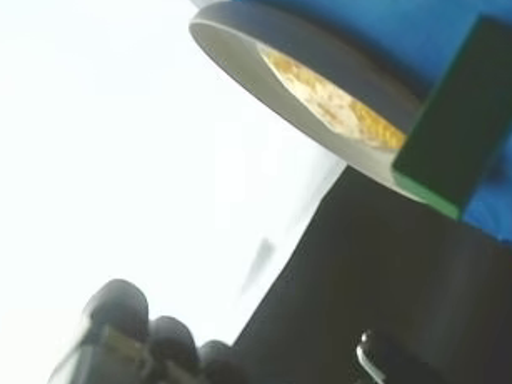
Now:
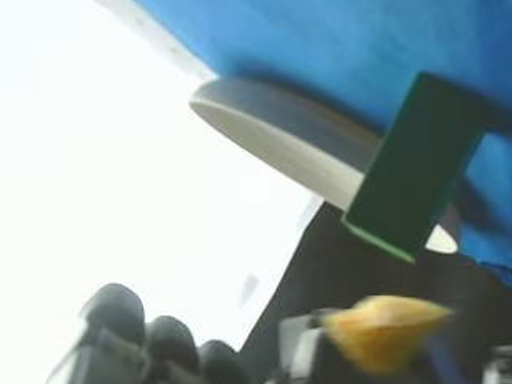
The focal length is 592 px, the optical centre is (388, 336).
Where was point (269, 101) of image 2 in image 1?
[309, 45]
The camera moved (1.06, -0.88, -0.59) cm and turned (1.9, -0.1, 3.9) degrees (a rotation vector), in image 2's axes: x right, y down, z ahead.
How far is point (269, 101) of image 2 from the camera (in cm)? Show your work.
Match in image 1: (309, 45)
Lens distortion: too large to triangulate
Depth by eye ≈ 24.1 cm
